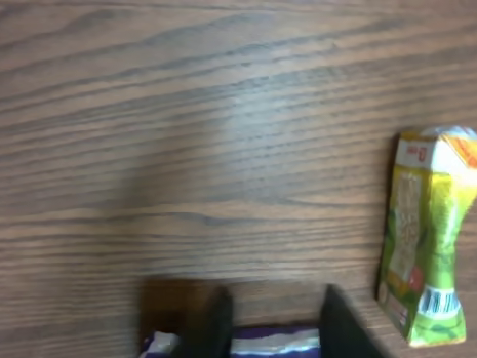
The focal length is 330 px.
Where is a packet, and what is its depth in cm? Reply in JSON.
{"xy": [445, 157], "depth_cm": 18.4}
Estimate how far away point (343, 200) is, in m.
0.239
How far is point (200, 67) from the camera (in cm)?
20.9
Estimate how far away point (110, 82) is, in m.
0.201
